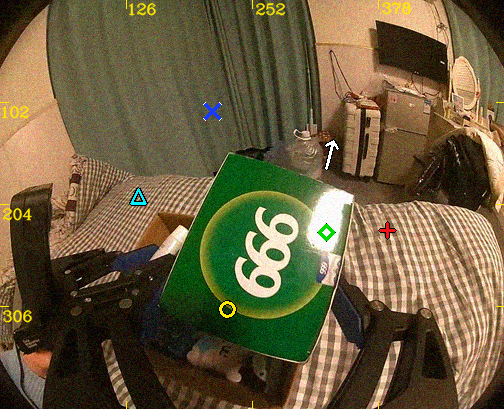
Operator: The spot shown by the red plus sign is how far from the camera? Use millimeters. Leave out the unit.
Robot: 290
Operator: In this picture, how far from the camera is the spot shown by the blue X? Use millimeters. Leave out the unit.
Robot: 1607
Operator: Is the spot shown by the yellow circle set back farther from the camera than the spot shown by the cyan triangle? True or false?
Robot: False
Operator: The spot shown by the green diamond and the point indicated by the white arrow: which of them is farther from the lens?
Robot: point indicated by the white arrow
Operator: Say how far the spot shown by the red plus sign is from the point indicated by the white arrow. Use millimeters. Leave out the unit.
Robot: 1445
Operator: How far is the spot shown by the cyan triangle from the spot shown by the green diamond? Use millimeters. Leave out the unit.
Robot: 603
